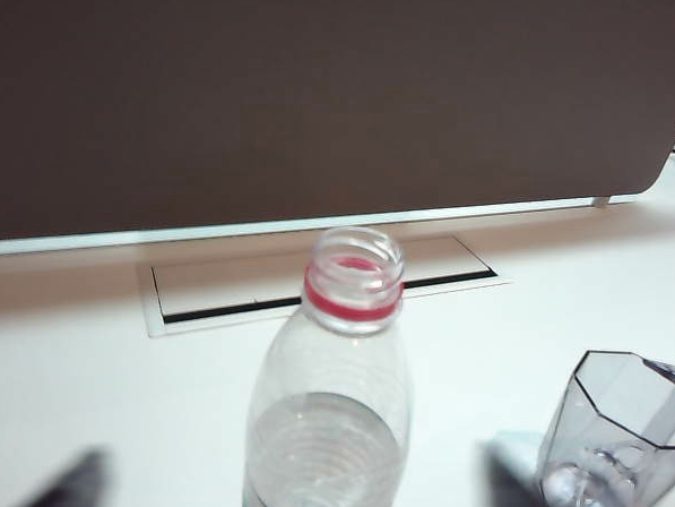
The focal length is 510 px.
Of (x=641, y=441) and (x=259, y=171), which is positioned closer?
(x=641, y=441)

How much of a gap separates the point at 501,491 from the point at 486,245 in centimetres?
36.6

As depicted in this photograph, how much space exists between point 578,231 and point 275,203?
0.445 metres

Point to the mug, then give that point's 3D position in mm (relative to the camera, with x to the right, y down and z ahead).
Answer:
[619, 440], at (155, 103, 282)

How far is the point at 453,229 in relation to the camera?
69.1cm

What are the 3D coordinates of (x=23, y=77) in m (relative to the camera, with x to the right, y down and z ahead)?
(-0.256, -0.143, 0.422)

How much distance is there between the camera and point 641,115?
2.388 ft

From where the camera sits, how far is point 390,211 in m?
0.665

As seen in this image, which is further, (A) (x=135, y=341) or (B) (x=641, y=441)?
(A) (x=135, y=341)

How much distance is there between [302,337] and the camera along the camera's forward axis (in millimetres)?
163

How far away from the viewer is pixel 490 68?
1.924 feet

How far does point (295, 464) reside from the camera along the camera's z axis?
0.173m

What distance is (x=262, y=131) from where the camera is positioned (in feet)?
1.737

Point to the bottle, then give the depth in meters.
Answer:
(330, 383), 0.164 meters

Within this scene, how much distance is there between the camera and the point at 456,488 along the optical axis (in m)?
0.351

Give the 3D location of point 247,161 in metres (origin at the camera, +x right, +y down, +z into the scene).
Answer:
(-0.095, -0.097, 0.543)

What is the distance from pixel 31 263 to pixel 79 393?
192 mm

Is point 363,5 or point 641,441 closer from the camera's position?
point 641,441

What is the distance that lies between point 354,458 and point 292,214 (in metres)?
0.451
